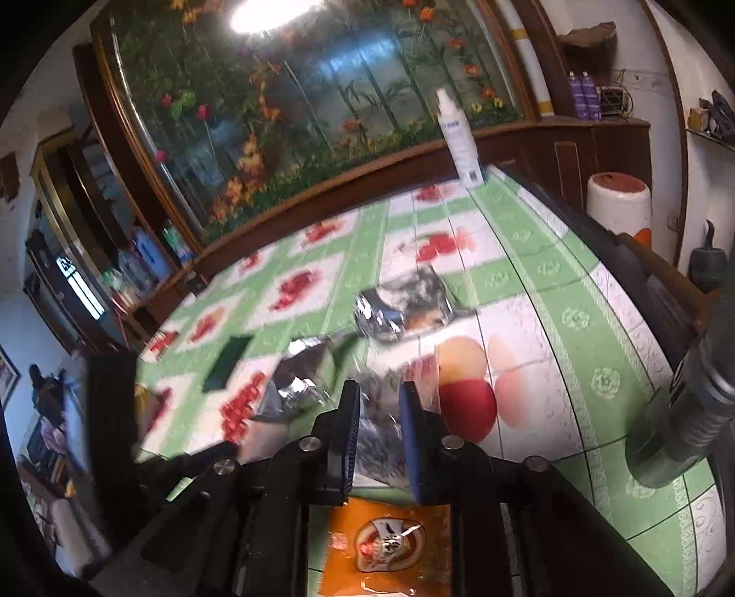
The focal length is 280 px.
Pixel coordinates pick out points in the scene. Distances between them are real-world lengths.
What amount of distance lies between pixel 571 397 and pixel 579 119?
51.43 inches

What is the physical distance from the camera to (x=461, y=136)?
0.359 metres

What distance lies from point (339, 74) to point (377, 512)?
4.434 ft

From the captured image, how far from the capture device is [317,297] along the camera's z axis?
341 millimetres

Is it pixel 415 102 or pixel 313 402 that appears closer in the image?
pixel 313 402

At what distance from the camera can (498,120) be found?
2.933 ft

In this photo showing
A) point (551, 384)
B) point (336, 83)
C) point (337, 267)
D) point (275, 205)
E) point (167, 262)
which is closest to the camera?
point (551, 384)

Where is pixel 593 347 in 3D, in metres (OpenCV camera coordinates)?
(0.146, 0.021, 0.147)

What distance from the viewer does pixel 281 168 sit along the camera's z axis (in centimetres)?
114.9

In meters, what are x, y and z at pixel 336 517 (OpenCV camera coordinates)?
(-0.022, 0.113, 0.128)

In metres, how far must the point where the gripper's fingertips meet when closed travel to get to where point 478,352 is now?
0.094

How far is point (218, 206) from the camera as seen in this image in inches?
48.84

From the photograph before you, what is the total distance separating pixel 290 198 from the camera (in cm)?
118.7

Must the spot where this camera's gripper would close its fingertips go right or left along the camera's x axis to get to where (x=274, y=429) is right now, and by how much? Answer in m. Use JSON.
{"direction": "left", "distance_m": 0.082}

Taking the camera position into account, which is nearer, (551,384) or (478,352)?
(551,384)

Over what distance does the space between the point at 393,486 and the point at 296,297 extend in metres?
0.282

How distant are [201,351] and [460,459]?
0.428 metres

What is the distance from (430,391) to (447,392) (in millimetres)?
12

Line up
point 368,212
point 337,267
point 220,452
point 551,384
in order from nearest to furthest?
point 551,384 → point 220,452 → point 337,267 → point 368,212

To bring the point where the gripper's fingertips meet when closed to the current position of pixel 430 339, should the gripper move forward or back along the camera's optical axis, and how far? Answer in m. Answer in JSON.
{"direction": "forward", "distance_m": 0.088}

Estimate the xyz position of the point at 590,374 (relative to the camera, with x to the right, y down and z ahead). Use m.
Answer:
(0.134, 0.036, 0.136)

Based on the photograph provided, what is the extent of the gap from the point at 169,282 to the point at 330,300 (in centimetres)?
150.8

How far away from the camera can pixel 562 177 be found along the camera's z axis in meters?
0.928

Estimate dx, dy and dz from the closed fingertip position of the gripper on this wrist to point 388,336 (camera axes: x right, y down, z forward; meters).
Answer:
(0.009, -0.021, 0.093)

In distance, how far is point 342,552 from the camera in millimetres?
112

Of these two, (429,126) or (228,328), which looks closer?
(228,328)

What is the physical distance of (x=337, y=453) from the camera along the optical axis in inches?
2.81
